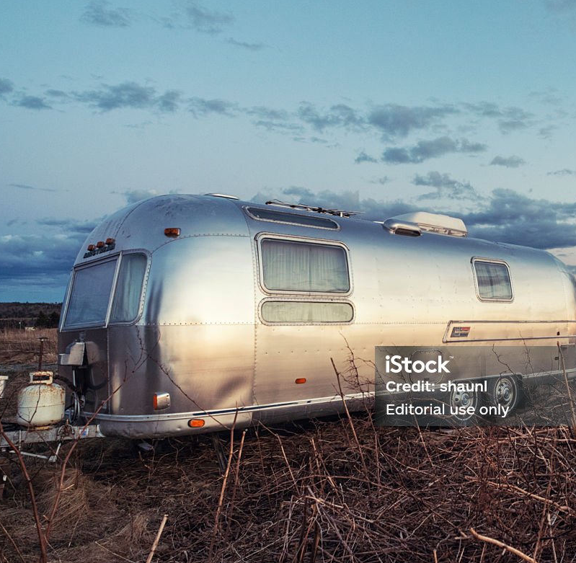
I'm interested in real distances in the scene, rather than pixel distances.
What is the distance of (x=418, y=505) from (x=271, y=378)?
3362 mm

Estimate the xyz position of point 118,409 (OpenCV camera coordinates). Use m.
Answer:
(-1.79, 1.36, 6.74)

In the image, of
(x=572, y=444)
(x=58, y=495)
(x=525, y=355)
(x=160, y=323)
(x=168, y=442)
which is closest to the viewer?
(x=58, y=495)

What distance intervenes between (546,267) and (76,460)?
341 inches

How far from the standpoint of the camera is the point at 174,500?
20.4 feet

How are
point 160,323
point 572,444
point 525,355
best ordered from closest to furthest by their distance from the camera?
point 572,444
point 160,323
point 525,355

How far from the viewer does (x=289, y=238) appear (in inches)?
301

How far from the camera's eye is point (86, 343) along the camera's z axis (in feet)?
24.4

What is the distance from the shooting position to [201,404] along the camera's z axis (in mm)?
6718

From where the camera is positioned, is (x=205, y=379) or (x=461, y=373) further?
(x=461, y=373)

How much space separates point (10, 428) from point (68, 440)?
712mm

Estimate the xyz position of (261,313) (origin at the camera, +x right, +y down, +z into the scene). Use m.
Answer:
(-0.30, 0.36, 7.15)

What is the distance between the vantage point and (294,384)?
7420 mm

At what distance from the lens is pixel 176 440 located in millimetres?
8437

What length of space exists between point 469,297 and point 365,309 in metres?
2.40

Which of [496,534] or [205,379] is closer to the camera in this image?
[496,534]

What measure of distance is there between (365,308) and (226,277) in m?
2.10

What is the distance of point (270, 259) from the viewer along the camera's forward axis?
7.41 m

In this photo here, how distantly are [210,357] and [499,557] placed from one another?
161 inches

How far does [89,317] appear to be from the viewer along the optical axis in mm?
7650

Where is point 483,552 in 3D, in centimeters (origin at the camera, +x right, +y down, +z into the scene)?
(90, 125, 292)

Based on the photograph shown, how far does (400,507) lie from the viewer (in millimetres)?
4061

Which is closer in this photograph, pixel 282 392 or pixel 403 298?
pixel 282 392
